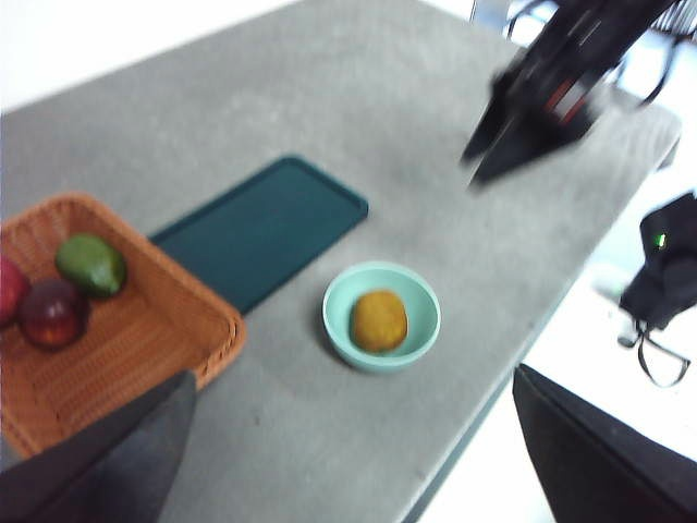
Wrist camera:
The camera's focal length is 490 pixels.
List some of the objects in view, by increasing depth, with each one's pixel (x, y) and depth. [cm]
dark red fruit: [54, 314]; 45.6 cm
dark red fruit: [14, 284]; 47.9 cm
green avocado: [87, 260]; 49.6 cm
orange brown fruit: [379, 317]; 50.9 cm
orange basket: [163, 321]; 52.1 cm
mint green bowl: [423, 308]; 52.9 cm
dark green tray: [248, 241]; 61.3 cm

